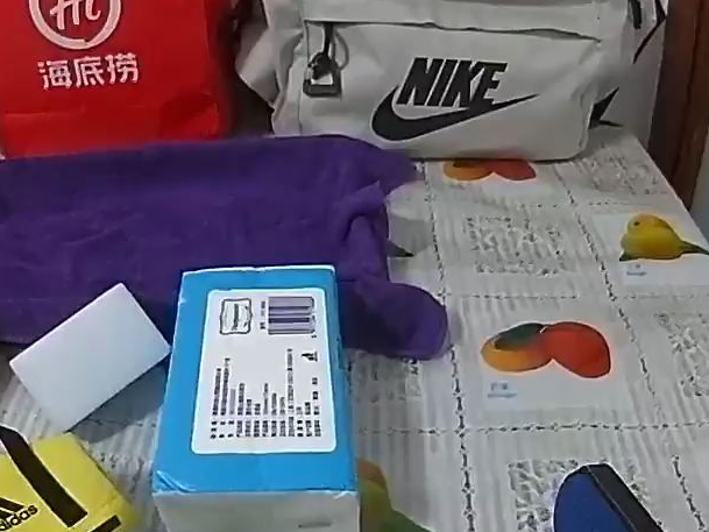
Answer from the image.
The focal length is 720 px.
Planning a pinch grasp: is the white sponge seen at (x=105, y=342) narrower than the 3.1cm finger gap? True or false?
false
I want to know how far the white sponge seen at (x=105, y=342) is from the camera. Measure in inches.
approximately 15.6in
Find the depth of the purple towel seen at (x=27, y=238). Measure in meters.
approximately 0.565m
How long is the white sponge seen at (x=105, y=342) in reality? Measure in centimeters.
approximately 8.0cm
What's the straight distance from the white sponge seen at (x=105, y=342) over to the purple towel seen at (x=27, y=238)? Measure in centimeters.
approximately 20.6cm
